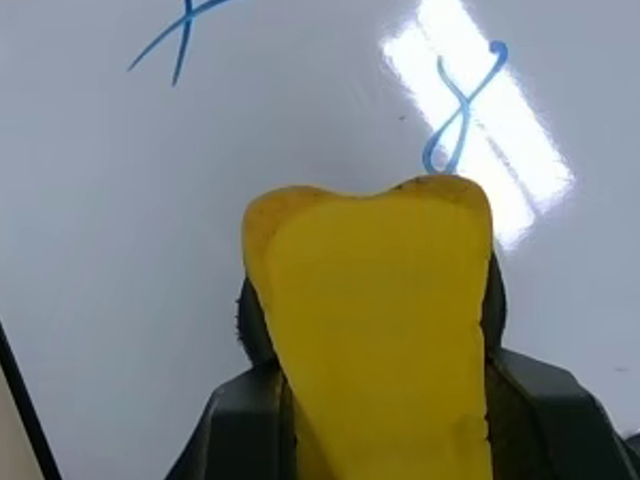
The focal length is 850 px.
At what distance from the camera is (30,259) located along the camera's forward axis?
241 millimetres

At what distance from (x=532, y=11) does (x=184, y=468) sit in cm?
16.9

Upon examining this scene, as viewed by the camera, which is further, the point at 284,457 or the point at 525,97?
the point at 525,97

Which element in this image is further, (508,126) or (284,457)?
(508,126)

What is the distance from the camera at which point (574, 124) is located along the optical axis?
20.5 cm

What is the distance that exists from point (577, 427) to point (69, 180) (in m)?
0.20

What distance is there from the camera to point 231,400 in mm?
86

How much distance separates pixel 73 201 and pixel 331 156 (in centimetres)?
7.6

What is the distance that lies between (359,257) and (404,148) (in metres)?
0.12

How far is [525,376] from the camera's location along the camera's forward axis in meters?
0.09

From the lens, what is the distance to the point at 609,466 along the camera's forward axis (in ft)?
0.23

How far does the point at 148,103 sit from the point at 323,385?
0.543ft

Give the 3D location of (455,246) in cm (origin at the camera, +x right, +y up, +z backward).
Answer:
(1.6, -0.1, -9.8)

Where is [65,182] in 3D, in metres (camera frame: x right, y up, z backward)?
(-0.073, 0.016, -0.243)

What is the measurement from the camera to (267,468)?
2.86 inches

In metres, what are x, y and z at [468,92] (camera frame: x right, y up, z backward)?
(0.037, 0.036, -0.216)

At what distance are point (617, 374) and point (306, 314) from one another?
0.380ft

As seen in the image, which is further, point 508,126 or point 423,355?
point 508,126

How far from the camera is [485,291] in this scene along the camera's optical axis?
9.8 cm

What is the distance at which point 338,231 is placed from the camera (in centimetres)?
9.9

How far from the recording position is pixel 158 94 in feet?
0.79
